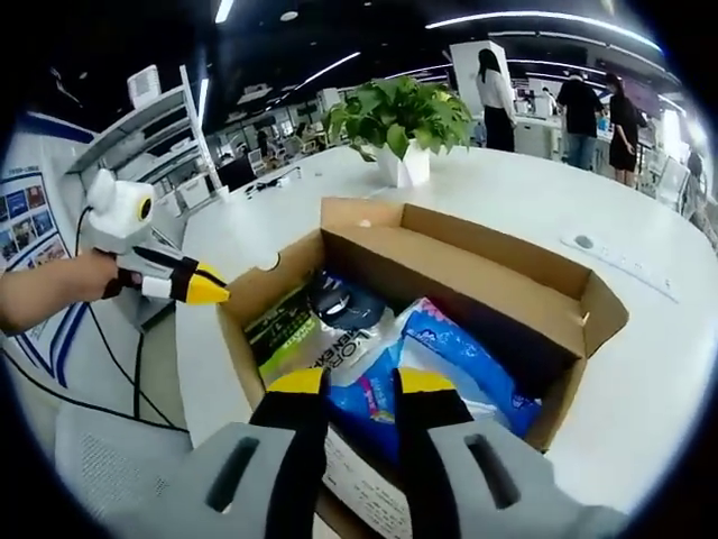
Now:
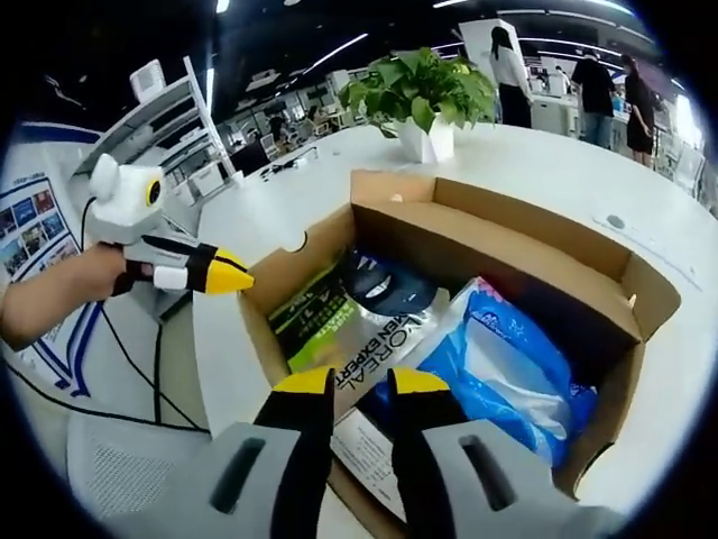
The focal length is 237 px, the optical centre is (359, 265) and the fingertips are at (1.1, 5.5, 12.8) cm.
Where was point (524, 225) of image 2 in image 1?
[486, 249]
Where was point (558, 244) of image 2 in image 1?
[518, 266]
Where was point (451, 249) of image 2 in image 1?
[401, 273]
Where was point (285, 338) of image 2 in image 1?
[258, 348]
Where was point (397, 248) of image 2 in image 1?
[356, 271]
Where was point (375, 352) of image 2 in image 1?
[329, 360]
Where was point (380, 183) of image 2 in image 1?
[349, 209]
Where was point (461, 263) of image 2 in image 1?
[410, 285]
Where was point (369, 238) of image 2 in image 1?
[336, 261]
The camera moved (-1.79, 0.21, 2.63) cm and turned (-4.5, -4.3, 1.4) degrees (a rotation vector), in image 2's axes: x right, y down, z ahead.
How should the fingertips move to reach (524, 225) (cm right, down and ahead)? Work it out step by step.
In image 1: (486, 249)
Lens distortion: too large to triangulate
Depth ≈ 23.0 cm
Right of the camera ≈ 19.8 cm
Down from the camera ≈ -4.8 cm
Offset = (right, down, depth) − fingertips = (19.8, -4.8, 23.0) − (1.1, 5.5, 12.8) = (18.7, -10.3, 10.2) cm
Would the fingertips close on that exact spot? no
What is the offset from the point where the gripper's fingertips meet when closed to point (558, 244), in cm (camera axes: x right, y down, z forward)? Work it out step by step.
In image 1: (518, 266)
Lens distortion: too large to triangulate
Depth ≈ 19.7 cm
Right of the camera ≈ 22.6 cm
Down from the camera ≈ -2.4 cm
Offset = (right, down, depth) − fingertips = (22.6, -2.4, 19.7) − (1.1, 5.5, 12.8) = (21.5, -7.9, 6.9) cm
Would the fingertips close on that exact spot? no
